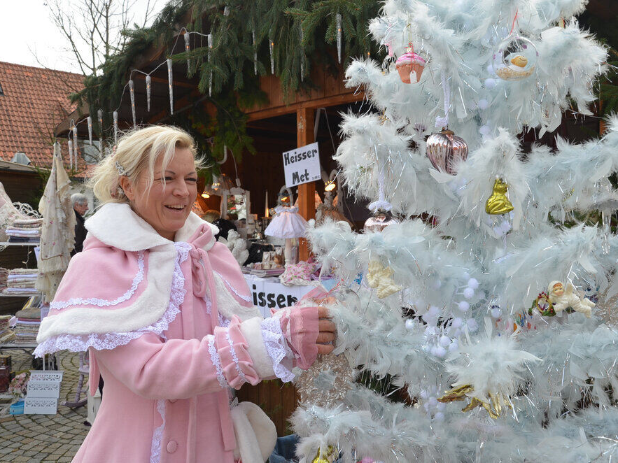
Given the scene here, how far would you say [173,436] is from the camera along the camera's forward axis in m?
1.40

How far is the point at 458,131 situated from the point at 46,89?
1755cm

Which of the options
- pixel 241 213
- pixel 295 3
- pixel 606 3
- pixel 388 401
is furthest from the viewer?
pixel 241 213

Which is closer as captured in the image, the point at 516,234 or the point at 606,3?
the point at 516,234

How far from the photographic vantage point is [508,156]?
1.02 metres

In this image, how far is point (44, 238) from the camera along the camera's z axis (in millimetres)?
5088

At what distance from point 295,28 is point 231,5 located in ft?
2.96

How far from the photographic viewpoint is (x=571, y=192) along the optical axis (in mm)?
1269

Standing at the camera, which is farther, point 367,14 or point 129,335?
point 367,14

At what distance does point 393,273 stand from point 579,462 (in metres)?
0.60

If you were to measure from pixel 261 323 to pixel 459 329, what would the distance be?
0.52 metres

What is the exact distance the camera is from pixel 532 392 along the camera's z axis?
4.16 ft

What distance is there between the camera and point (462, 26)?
134 centimetres

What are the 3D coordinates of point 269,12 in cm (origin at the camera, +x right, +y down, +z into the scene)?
(-35, -195, 438)

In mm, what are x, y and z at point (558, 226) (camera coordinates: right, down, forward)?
(946, -20, 1850)

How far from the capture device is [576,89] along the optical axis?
1305 millimetres

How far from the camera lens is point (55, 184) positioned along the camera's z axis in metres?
5.19

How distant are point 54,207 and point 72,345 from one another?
438 cm

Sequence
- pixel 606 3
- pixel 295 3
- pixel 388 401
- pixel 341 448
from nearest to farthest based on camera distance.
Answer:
pixel 341 448
pixel 388 401
pixel 606 3
pixel 295 3

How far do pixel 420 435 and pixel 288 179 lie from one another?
4065 mm

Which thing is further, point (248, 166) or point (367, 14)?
point (248, 166)

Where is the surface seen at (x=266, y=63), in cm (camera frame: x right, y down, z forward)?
(-46, -181, 531)

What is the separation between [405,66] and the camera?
1281 millimetres
